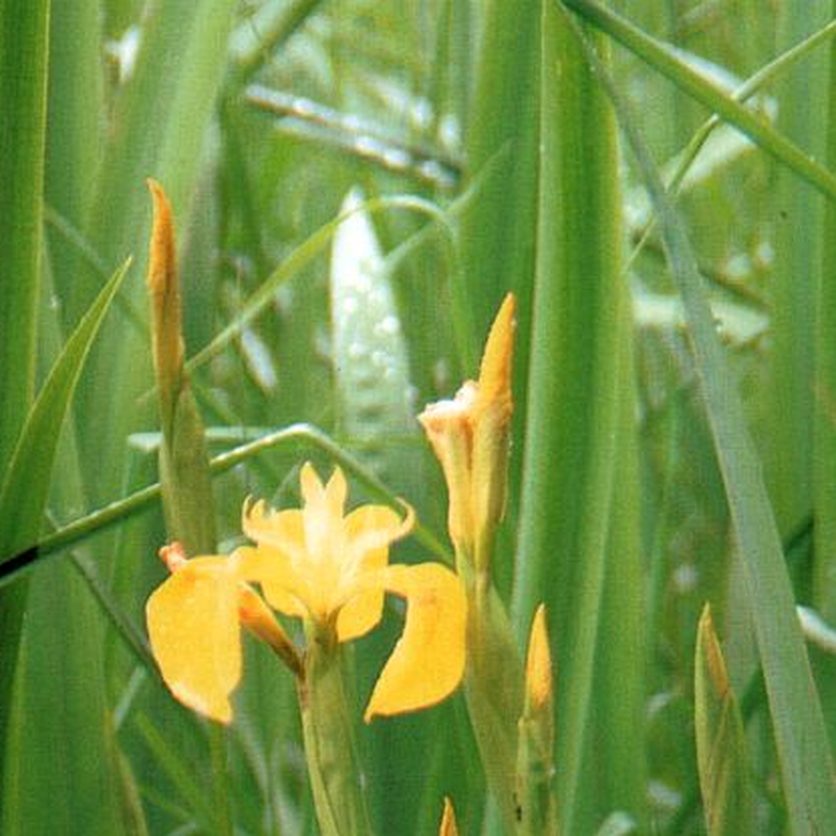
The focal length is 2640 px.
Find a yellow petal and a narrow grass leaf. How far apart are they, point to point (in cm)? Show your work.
Yellow petal: at (198, 635), depth ≈ 65.3 cm
Narrow grass leaf: at (43, 434), depth ≈ 84.0 cm
Gap in the image plane ≈ 8.0 cm
Depth gap = 84.0 - 65.3 = 18.7 cm
Total distance = √(gap in the image plane² + depth gap²) = √(8.0² + 18.7²) = 20.3 cm
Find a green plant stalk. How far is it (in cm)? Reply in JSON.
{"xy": [343, 806], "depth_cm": 67.5}
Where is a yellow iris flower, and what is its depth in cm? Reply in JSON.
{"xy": [313, 593], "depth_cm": 67.8}
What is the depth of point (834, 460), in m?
1.047
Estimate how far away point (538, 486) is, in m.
0.924
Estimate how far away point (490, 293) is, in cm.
113.9
